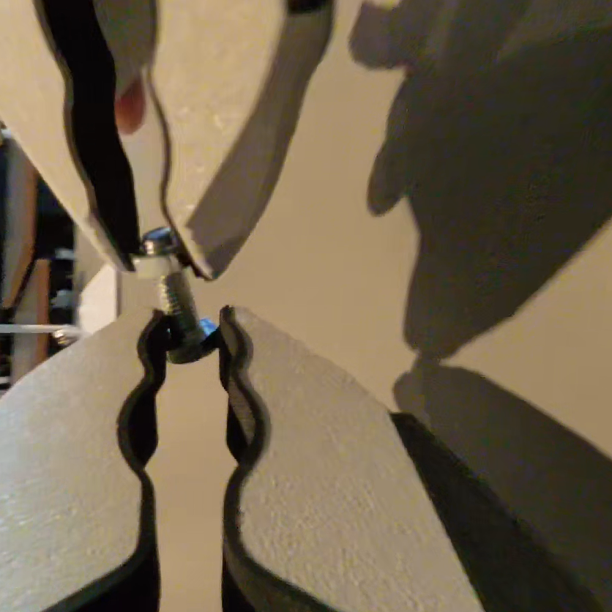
(1) Camera distance of the point at (181, 443)?
[1] 303 millimetres
[2] 576 millimetres
Solution: [1] 303 millimetres
(2) How far is the point at (469, 308) from where the picture was taken?
[1] 153 millimetres
[2] 313 millimetres
Solution: [1] 153 millimetres
(3) the point at (353, 607) further from lens than the point at (35, 235)
[1] No
[2] Yes
Solution: [1] No
(4) Which is the far one, the point at (118, 441) or the point at (318, 183)?
[1] the point at (318, 183)
[2] the point at (118, 441)
Solution: [1] the point at (318, 183)
(5) At what distance from the camera does the point at (545, 174) appear?
[1] 141 millimetres
[2] 352 millimetres
[3] 223 millimetres
[4] 89 millimetres
Solution: [1] 141 millimetres
(6) Estimate the distance that separates the point at (35, 235) and the point at (469, 308).
[1] 1881 millimetres
[2] 2772 millimetres
[3] 4086 millimetres
Solution: [1] 1881 millimetres
